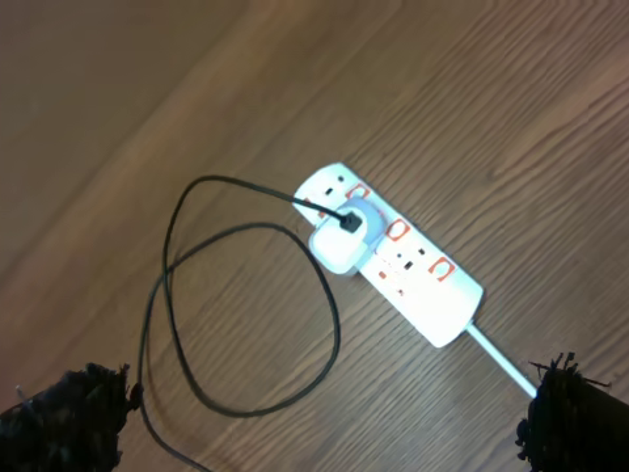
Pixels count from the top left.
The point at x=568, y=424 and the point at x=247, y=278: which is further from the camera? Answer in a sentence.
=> That would be the point at x=247, y=278.
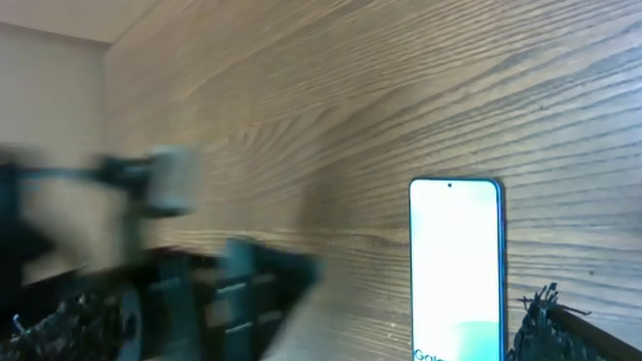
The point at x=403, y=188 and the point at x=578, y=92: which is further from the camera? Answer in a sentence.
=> That would be the point at x=403, y=188.
